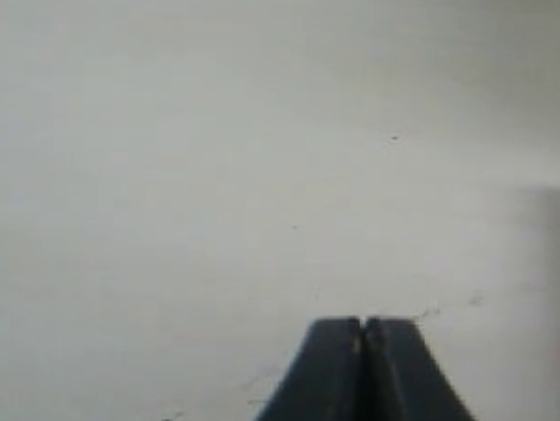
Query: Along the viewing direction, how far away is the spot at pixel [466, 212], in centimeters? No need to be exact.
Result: roughly 41 centimeters
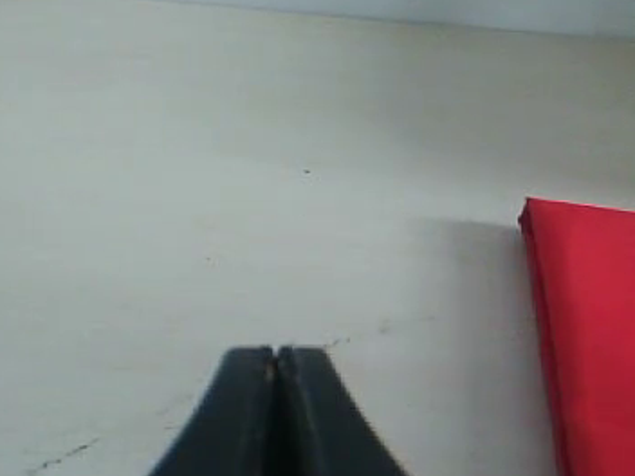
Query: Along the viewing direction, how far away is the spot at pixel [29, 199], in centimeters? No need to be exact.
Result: roughly 43 centimeters
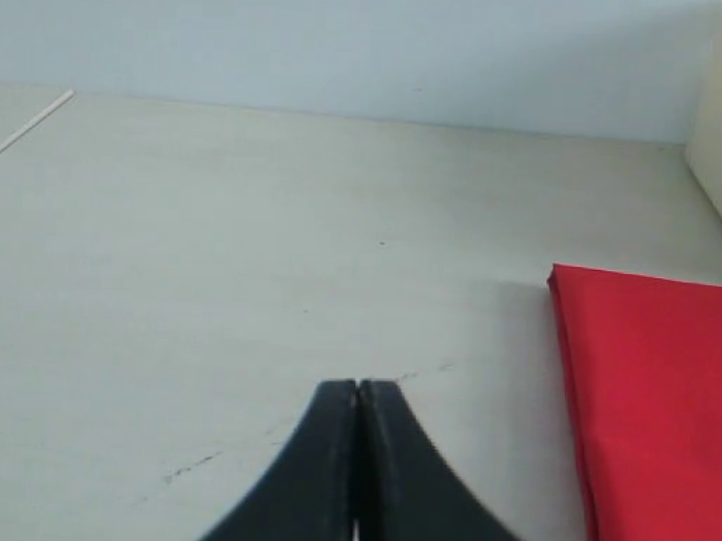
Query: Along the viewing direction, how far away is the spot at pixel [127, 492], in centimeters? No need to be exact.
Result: roughly 30 centimeters
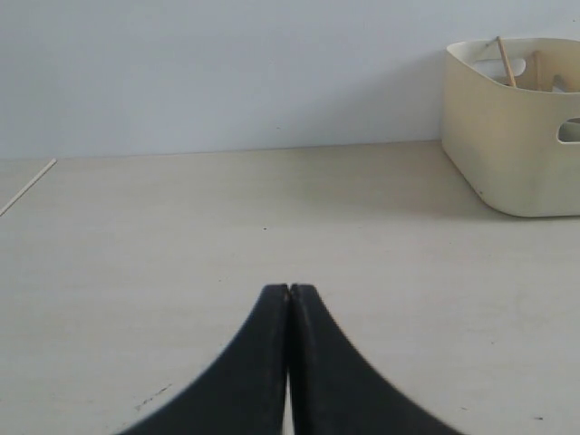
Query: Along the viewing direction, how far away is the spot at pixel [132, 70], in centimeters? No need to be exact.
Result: roughly 66 centimeters
